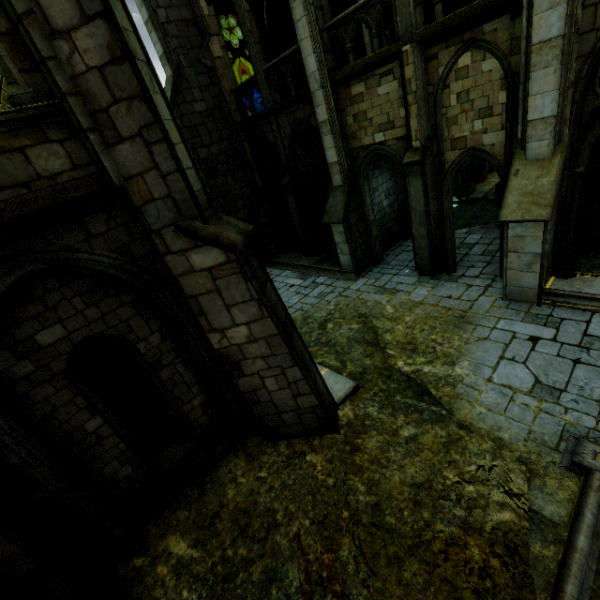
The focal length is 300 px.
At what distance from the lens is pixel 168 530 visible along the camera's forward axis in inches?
205

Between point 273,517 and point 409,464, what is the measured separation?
243cm

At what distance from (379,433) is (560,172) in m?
6.67

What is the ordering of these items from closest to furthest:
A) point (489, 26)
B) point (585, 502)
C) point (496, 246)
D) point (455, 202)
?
1. point (585, 502)
2. point (489, 26)
3. point (496, 246)
4. point (455, 202)

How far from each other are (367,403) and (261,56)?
12.6m

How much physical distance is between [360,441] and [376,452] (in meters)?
0.38

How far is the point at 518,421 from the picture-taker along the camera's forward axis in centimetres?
547

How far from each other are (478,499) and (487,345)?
12.4 feet

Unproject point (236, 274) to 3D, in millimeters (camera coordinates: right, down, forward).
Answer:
(-916, -373, 4344)

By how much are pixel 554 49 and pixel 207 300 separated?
26.0 ft

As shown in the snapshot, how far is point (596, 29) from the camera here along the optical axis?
5535mm

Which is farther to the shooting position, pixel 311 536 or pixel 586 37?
pixel 586 37

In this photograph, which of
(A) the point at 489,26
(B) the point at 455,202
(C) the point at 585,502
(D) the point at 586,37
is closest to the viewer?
(C) the point at 585,502

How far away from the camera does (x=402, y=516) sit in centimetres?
447

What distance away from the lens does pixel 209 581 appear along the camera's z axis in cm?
439

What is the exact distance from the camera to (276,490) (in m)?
5.28

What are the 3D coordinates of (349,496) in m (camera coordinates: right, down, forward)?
(0.80, 3.21, 4.90)

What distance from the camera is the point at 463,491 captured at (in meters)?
4.57

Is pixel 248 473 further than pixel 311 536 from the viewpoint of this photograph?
Yes

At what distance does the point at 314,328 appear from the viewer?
9945 millimetres

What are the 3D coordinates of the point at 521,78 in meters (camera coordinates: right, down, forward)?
(4.67, -4.67, 6.32)

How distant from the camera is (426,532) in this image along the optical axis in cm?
423
